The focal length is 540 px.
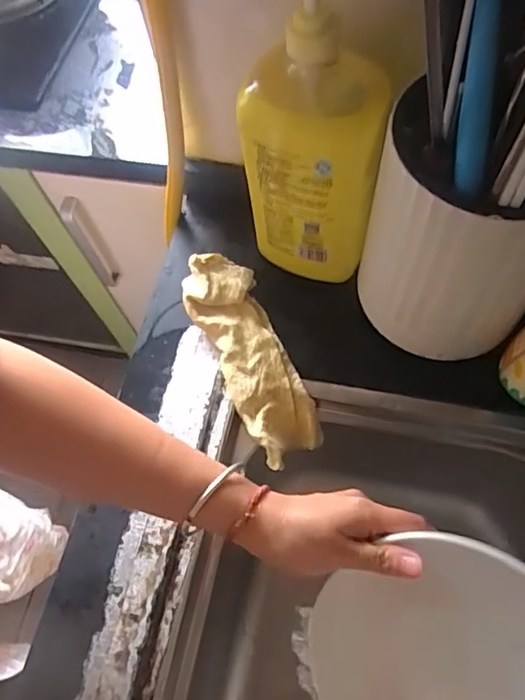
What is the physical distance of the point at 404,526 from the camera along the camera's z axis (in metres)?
0.353

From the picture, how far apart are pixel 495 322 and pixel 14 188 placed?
64.5cm

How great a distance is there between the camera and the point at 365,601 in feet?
1.260

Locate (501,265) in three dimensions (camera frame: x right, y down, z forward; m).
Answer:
(0.169, -0.060, 0.377)

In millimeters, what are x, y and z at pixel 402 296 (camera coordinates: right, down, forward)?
(119, -46, 452)

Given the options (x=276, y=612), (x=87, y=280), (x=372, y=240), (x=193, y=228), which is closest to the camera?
(x=372, y=240)

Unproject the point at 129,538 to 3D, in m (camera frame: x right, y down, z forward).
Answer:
(-0.110, 0.156, 0.456)

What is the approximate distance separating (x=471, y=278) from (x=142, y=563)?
0.345 metres

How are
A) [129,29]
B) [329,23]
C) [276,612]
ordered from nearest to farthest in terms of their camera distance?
[329,23], [276,612], [129,29]

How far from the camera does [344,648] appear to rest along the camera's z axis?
39.1 cm

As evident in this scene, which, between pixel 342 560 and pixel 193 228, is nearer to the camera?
pixel 342 560

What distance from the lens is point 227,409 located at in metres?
0.498

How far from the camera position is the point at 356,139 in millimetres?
375

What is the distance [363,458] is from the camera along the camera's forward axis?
539mm

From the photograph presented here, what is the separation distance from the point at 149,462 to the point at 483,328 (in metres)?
0.289

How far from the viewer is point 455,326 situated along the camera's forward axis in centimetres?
45.4

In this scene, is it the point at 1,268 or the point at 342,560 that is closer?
the point at 342,560

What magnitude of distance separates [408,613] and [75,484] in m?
0.238

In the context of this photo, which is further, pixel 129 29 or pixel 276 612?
pixel 129 29

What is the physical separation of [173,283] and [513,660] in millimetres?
428

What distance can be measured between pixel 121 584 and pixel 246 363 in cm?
21.0

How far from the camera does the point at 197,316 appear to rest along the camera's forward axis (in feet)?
1.686

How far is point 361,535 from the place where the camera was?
1.167ft
